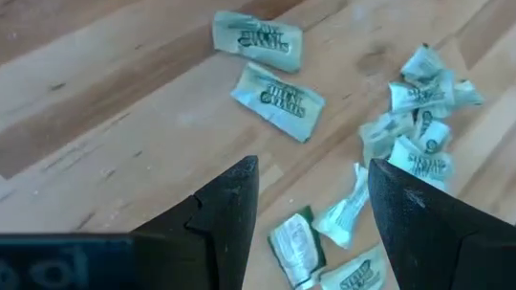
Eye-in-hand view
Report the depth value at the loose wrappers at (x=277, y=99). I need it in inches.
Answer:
Close to 7.8 in.
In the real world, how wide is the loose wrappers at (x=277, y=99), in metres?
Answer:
That'd be about 0.028 m.
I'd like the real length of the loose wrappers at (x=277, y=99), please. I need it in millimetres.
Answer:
59 mm.
